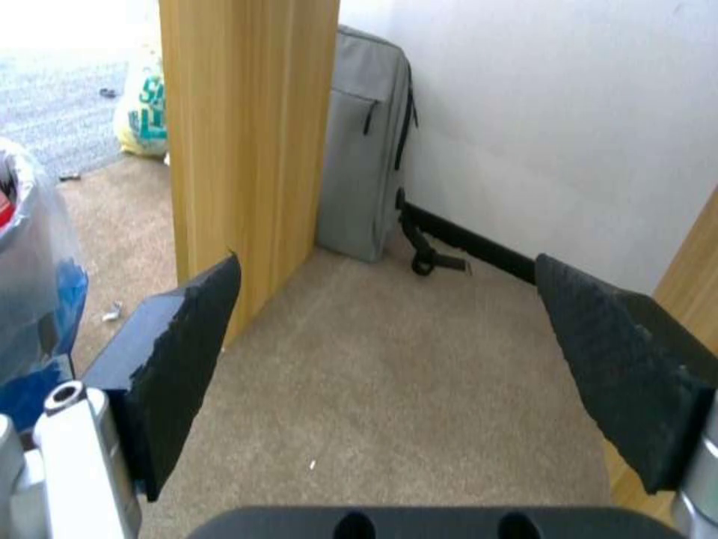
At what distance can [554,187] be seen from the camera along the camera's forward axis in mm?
880

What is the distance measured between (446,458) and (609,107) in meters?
0.674

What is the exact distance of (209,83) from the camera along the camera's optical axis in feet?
1.399

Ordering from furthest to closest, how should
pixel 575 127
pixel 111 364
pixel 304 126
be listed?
pixel 575 127 → pixel 304 126 → pixel 111 364

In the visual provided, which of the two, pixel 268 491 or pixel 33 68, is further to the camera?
pixel 33 68

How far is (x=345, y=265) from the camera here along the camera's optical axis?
2.841 feet

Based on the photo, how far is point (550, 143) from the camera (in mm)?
854

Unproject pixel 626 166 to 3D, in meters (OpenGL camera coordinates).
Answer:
(0.598, 0.172, -0.812)

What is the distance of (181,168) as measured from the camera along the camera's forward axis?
436mm

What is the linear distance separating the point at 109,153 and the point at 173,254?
431mm

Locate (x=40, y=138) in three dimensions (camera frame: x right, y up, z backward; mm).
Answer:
(-861, 261, -968)

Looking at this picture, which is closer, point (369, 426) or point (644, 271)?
point (369, 426)

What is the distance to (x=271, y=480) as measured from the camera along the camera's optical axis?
498 mm

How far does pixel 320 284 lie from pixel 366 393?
23.9cm

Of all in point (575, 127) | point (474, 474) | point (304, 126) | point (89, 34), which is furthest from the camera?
point (89, 34)

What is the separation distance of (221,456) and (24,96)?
1.203 metres

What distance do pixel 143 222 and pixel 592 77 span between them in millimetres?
1024

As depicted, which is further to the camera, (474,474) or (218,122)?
(474,474)

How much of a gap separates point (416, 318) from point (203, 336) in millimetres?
720

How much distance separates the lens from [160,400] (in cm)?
7.3

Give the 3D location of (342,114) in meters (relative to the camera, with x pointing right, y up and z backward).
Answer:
(-0.040, 0.260, -0.820)

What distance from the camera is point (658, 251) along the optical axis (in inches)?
33.03

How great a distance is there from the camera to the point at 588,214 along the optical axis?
0.871 m
